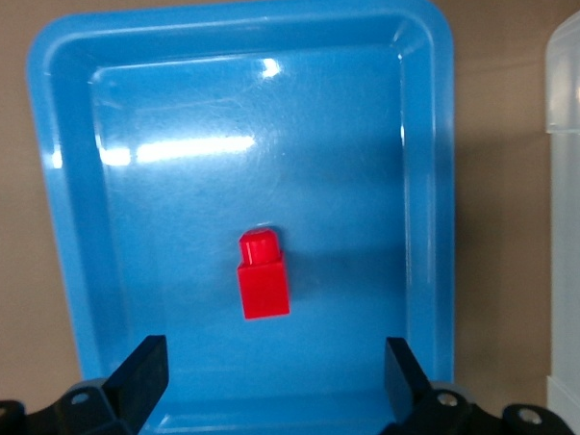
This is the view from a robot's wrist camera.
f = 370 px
the surface at (x=508, y=80) z distance from camera:
25.5 cm
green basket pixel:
can't see any green basket
real distance the blue tray at (x=229, y=109) to the surface at (x=7, y=120):
15.7 cm
